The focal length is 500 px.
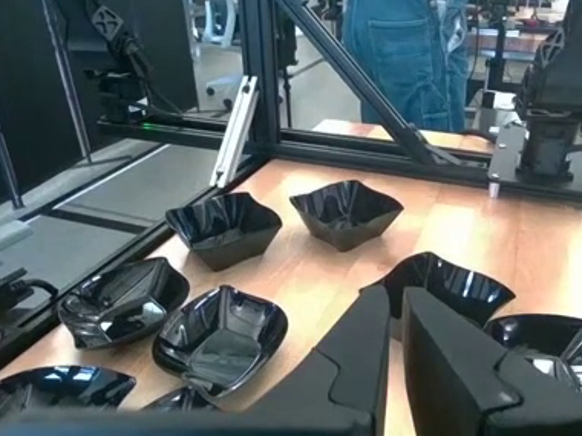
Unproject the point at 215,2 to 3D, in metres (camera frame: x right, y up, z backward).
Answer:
(-0.497, 1.460, -3.470)

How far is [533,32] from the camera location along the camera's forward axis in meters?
1.570

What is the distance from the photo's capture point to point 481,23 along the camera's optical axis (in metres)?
1.625

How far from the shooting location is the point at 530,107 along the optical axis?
51.1 cm

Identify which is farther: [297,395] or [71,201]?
[71,201]

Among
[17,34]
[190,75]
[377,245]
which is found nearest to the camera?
[377,245]

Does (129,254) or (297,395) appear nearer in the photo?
(297,395)

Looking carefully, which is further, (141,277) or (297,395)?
(141,277)

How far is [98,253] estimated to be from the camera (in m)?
2.095

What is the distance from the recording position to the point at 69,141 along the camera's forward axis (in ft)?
9.145

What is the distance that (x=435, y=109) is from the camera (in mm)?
1179

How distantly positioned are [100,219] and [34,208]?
0.365 metres

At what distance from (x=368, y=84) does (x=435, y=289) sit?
11.98 inches

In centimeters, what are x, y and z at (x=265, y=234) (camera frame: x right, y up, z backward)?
(-2.1, -1.5, -45.1)

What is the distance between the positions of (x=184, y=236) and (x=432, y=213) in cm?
25.6

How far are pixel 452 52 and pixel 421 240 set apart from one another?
846 mm

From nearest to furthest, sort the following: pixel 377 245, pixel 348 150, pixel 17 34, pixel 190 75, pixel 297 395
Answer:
1. pixel 297 395
2. pixel 377 245
3. pixel 348 150
4. pixel 17 34
5. pixel 190 75

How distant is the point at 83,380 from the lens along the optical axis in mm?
304

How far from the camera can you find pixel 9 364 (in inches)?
14.23

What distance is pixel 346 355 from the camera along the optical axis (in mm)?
71

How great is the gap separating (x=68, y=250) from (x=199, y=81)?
1.866m

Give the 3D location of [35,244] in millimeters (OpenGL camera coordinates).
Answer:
(-1048, -111, -2187)

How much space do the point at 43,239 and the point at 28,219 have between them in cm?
24.6
